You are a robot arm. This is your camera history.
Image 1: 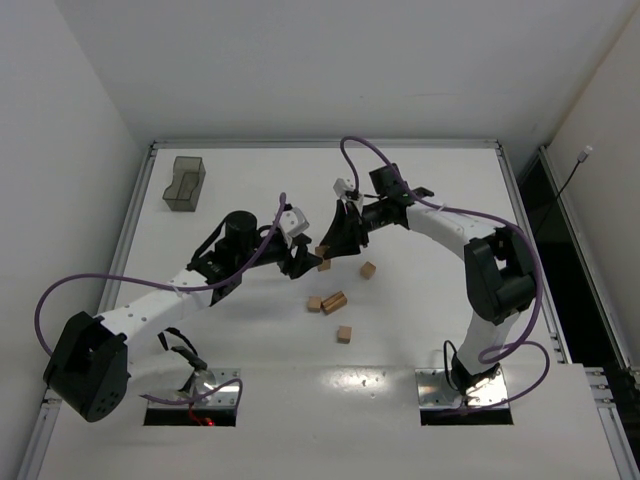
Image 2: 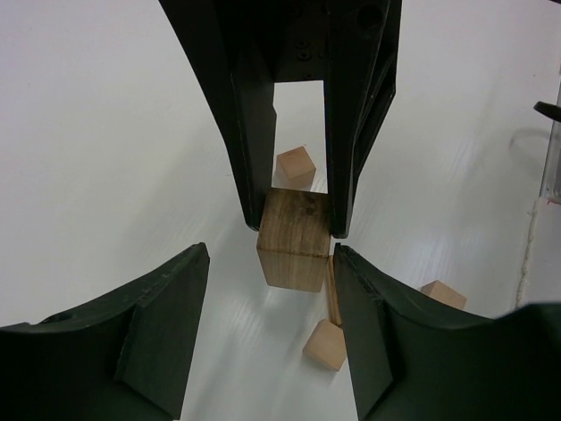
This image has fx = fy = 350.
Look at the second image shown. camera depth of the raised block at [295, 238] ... 5.6 in.
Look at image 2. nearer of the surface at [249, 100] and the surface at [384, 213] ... The surface at [249, 100].
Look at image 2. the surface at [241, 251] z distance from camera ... 13.1 in.
